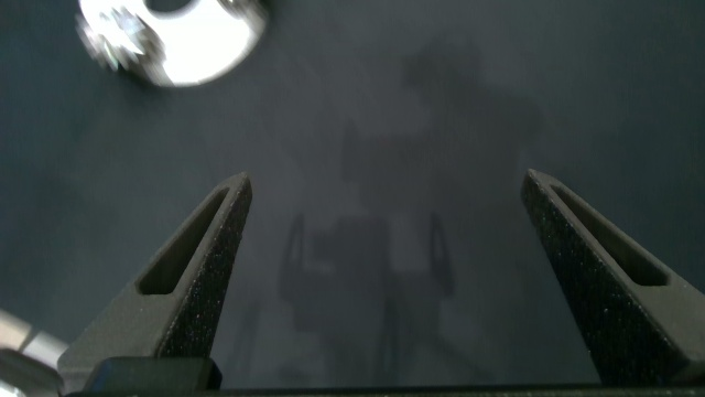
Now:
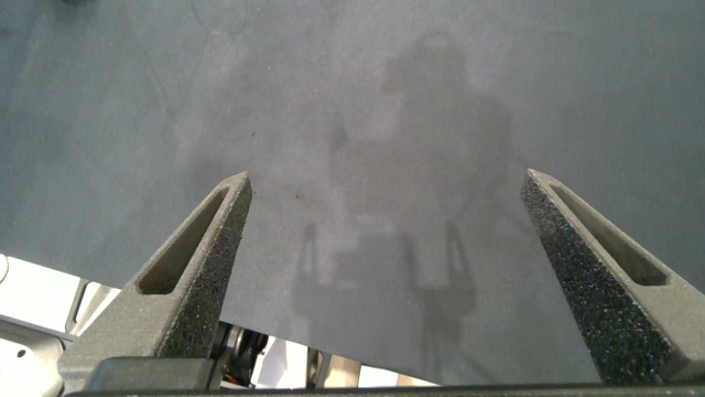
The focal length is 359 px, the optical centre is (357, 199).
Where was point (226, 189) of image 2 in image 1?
on the gripper
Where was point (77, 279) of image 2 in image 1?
hidden
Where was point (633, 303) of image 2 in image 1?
on the gripper
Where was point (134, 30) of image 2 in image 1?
[201, 123]
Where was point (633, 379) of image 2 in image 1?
on the gripper
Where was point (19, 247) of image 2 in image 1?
[44, 318]
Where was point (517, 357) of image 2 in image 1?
out of view
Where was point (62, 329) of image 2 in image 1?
out of view
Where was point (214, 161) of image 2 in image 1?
[256, 280]
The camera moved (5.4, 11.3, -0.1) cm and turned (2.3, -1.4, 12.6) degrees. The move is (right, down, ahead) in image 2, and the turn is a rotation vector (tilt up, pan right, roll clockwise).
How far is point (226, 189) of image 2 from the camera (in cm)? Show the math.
Match in image 1: it moves with the camera, so can't triangulate
Depth ≈ 11.0 cm
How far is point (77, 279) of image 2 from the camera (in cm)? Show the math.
Match in image 1: hidden, so can't triangulate
Depth ≈ 27.0 cm
